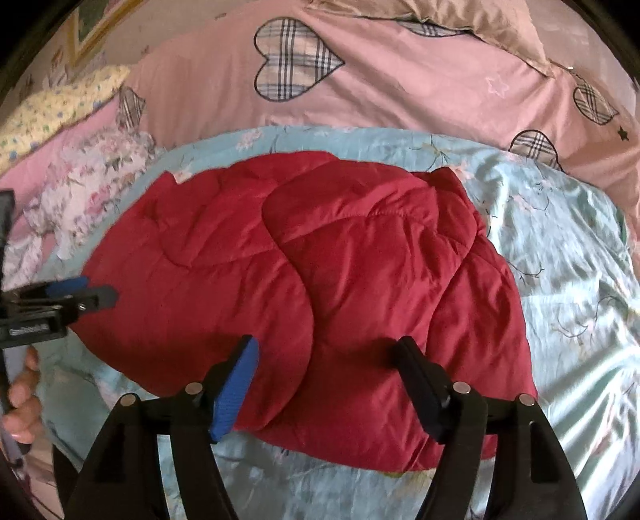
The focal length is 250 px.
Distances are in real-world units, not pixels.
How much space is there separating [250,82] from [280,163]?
0.340 m

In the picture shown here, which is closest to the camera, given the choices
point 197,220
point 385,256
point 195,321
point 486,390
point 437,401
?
point 437,401

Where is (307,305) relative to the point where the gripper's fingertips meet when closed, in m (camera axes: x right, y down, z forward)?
(-0.010, -0.019, 0.005)

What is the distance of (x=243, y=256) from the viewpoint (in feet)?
0.525

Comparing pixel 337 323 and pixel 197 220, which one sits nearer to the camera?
pixel 337 323

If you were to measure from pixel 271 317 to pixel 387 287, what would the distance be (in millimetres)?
67

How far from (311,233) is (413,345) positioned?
104 millimetres

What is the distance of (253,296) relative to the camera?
138 millimetres

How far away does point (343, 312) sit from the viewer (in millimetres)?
129

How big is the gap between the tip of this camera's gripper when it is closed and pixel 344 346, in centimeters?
1.2

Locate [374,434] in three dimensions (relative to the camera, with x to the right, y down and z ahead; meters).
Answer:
(0.025, 0.079, 0.101)

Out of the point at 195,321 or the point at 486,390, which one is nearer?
the point at 486,390

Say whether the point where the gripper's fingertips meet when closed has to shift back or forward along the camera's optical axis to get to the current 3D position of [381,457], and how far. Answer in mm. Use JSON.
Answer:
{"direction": "back", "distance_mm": 32}

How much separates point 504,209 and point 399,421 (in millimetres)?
365

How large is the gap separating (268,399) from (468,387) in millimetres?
95

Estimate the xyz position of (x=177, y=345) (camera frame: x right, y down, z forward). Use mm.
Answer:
(-90, 43, 127)

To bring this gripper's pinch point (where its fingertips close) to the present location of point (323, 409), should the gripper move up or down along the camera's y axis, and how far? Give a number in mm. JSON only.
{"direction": "down", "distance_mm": 30}

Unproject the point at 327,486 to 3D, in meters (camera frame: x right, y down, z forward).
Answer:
(0.002, 0.155, 0.130)

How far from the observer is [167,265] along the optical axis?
0.164m

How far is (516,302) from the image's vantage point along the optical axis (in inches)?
5.23

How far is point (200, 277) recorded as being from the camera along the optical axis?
0.152m

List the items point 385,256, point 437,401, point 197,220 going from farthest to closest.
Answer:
1. point 197,220
2. point 385,256
3. point 437,401

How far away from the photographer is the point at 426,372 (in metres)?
0.082

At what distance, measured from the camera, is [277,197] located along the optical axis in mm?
213

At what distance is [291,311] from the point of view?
13.2cm

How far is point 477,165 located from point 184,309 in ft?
1.621

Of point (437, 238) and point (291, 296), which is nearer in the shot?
point (291, 296)
